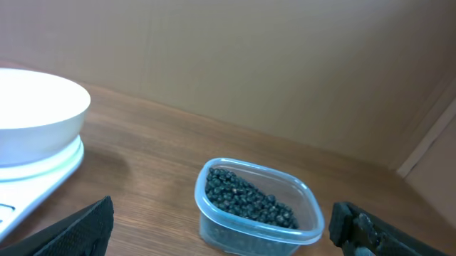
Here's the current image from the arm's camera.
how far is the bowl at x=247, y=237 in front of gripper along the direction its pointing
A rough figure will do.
0.11 metres or so.

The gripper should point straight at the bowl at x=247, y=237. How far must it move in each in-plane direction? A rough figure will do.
0.02 metres right and 0.15 metres down, roughly.

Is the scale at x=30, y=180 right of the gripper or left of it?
Pretty sure it's left.

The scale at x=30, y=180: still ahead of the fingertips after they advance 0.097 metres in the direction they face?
Yes.

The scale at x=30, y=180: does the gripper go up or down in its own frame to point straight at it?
It's down in the gripper's frame.

